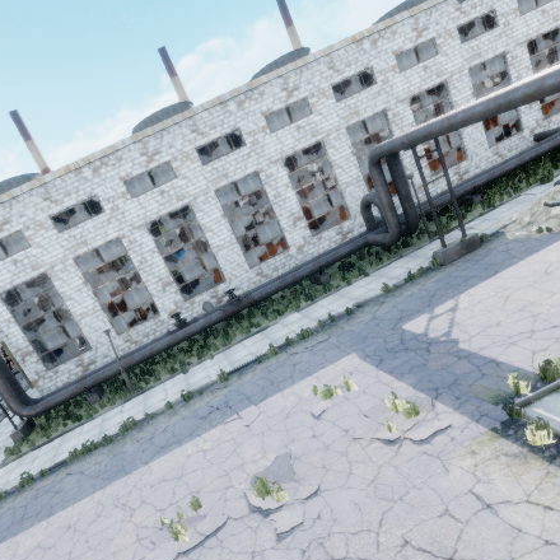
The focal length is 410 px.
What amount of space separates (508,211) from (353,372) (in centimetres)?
1357

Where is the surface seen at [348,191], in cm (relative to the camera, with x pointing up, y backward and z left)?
(542, -2699, -411)

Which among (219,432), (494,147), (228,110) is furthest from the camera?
(494,147)

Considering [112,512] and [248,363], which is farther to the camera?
[248,363]

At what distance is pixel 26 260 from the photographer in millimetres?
21375

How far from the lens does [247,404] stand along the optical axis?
41.5ft

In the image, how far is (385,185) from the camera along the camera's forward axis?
64.4 ft

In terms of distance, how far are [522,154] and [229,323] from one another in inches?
781

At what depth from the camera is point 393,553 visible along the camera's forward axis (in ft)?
20.3

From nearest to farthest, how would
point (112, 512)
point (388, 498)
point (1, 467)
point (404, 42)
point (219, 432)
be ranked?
point (388, 498), point (112, 512), point (219, 432), point (1, 467), point (404, 42)

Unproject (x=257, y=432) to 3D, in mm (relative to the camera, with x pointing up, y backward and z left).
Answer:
(-4240, -10939, 640)

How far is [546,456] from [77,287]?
73.3 ft

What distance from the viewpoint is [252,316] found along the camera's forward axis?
2163 cm

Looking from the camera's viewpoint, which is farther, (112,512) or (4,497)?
(4,497)

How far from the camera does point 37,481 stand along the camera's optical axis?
1324 centimetres

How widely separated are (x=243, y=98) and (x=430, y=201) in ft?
42.8

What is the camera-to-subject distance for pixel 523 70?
3004 cm

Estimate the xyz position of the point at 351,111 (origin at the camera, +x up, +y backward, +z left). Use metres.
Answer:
(10.07, -26.60, -4.17)

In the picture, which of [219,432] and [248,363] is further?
[248,363]

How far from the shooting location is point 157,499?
9.67 m

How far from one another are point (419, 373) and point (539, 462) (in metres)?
3.92

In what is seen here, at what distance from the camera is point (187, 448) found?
37.7ft

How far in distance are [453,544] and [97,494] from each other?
31.8 ft
